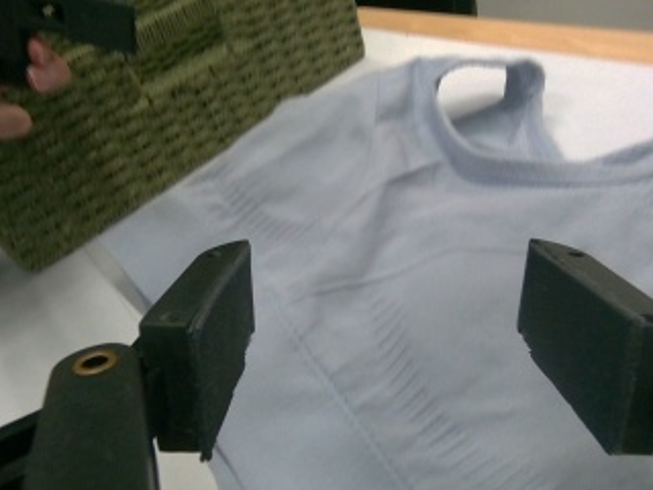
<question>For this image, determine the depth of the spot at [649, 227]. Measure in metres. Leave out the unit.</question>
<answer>0.226</answer>
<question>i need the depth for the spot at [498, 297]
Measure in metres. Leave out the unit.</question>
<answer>0.224</answer>
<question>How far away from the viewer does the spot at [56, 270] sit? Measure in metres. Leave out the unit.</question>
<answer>0.345</answer>
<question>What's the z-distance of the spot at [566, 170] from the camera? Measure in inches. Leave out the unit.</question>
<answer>10.4</answer>
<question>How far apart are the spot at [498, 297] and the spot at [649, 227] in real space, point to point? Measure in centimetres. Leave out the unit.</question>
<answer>9.1</answer>
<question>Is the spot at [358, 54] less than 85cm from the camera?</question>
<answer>yes</answer>
